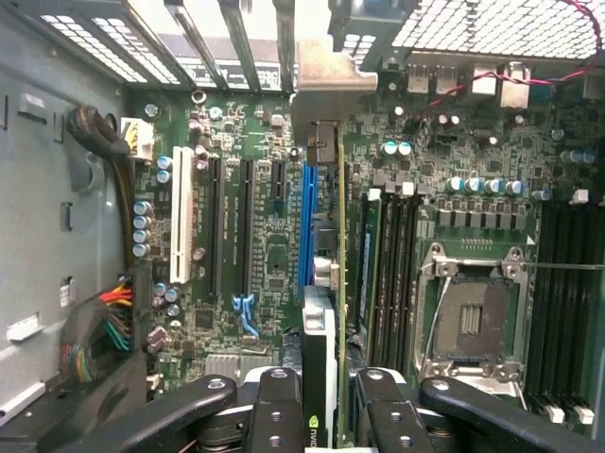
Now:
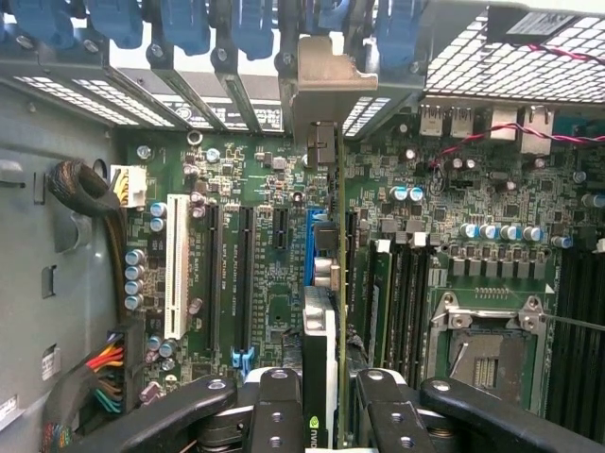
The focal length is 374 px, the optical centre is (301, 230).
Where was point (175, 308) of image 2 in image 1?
[180, 253]
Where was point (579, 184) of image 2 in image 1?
[558, 141]
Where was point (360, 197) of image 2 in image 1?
[353, 153]
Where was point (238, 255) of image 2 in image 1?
[239, 206]
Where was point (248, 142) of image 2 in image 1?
[248, 101]
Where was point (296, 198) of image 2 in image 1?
[293, 153]
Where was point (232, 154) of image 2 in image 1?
[233, 112]
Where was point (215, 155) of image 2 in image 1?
[217, 113]
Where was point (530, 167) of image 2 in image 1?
[511, 124]
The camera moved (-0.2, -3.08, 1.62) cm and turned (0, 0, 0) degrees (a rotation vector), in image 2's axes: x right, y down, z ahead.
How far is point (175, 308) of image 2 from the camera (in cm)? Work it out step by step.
In image 1: (180, 253)
Lens distortion: small
With the camera's turn undone = (180, 253) rotated by (0, 0, 0) degrees = (180, 253)
Shift in y = 253 - 308 = -55 px
Pixels from centre = 253 - 230 = 23 px
Depth = (focal length * move down - pixels from centre * move ahead) / shift = (374 * (-3.08) - 23 * 1.62) / (-55) = (-1151.92 - 37.26) / (-55) = -1189.18 / (-55) = 21.6 cm
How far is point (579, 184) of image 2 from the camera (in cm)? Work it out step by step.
In image 1: (558, 141)
Lens distortion: small
With the camera's turn undone = (558, 141) rotated by (0, 0, 0) degrees = (558, 141)
Shift in y = 141 - 184 = -43 px
Pixels from centre = 141 - 230 = -89 px
Depth = (focal length * move down - pixels from centre * move ahead) / shift = (374 * (-3.08) - (-89) * 1.62) / (-43) = (-1151.92 - (-144.18)) / (-43) = -1007.74 / (-43) = 23.4 cm
